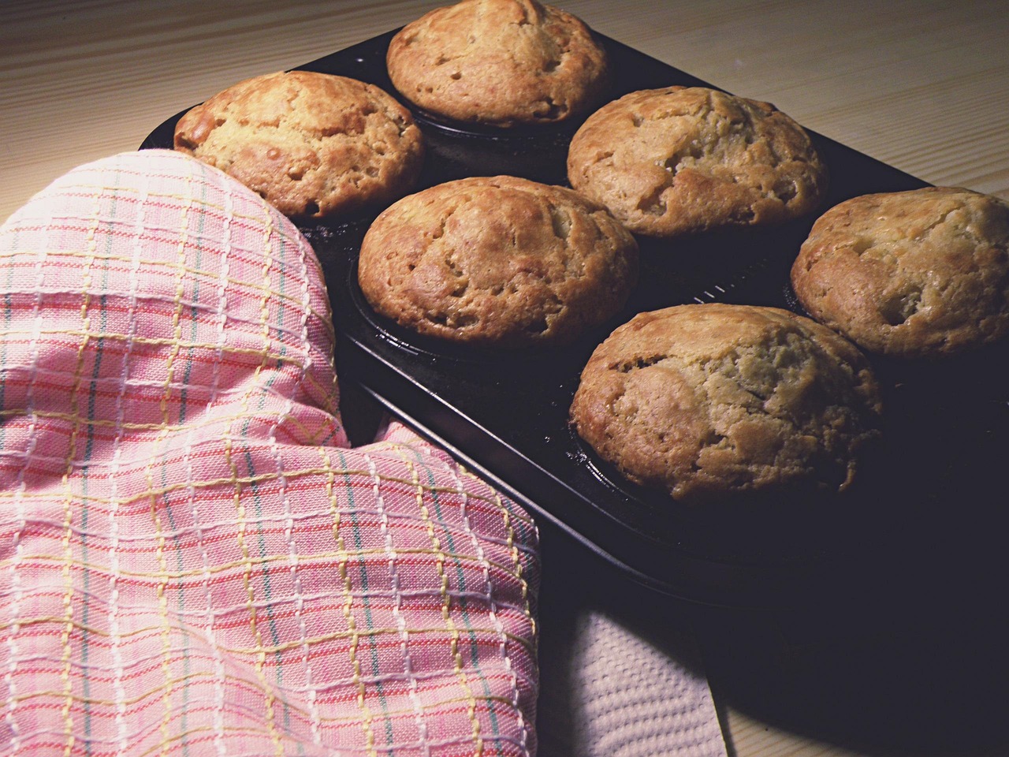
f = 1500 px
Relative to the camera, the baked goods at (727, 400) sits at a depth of 37.8 cm.
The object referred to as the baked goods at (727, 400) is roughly 7.7 cm long.
